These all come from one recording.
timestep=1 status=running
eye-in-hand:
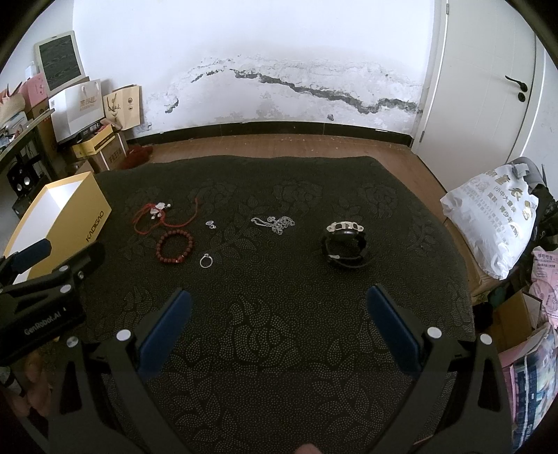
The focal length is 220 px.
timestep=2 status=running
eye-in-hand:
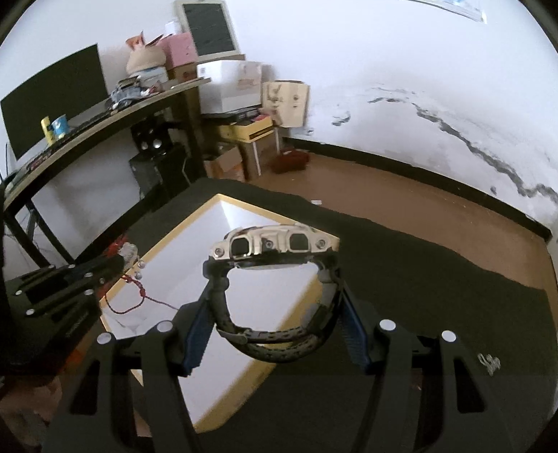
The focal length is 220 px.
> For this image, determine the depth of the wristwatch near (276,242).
0.091 metres.
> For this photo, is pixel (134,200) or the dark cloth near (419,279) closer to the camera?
The dark cloth near (419,279).
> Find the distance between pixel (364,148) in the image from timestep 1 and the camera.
1.439 metres.
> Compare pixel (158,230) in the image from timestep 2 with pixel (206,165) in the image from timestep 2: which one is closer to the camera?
Pixel (158,230) in the image from timestep 2.
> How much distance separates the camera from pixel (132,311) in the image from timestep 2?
0.303 metres.
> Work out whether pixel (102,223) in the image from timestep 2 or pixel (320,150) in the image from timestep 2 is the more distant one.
Pixel (320,150) in the image from timestep 2.
